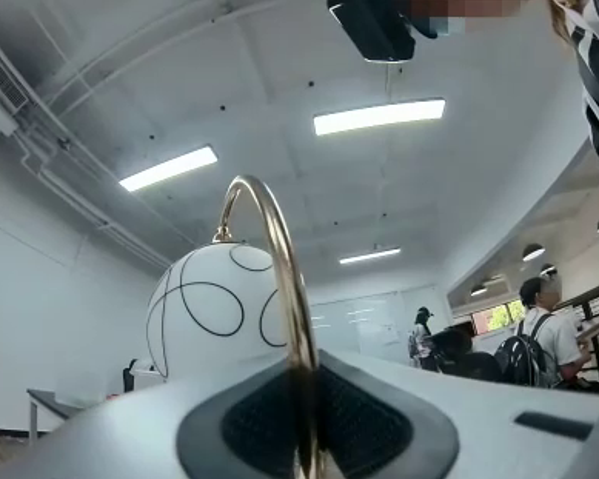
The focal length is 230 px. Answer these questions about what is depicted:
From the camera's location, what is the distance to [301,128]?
9.337 feet

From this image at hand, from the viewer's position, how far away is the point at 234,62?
2.012m

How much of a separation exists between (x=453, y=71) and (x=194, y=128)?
3.246 meters

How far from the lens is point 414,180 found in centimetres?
386.2

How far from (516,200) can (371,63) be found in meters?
2.543

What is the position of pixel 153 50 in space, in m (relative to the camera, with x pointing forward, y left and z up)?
(1.576, 1.337, 1.710)

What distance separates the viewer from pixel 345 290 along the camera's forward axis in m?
5.382

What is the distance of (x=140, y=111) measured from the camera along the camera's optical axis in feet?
7.507

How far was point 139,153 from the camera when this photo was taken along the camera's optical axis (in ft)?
9.234

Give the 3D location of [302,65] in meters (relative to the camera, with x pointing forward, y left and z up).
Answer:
(2.119, -0.016, 1.831)

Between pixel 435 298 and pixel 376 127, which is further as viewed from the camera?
pixel 435 298

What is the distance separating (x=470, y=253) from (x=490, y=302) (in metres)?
4.123

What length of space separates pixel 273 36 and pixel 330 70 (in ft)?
2.282

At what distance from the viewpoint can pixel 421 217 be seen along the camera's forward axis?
497.2cm

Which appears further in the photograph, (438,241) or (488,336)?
(438,241)

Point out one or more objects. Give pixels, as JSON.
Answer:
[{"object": "globe", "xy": [210, 310]}, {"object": "thin gold arched stem", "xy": [290, 310]}]

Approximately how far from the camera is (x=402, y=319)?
15.703 ft
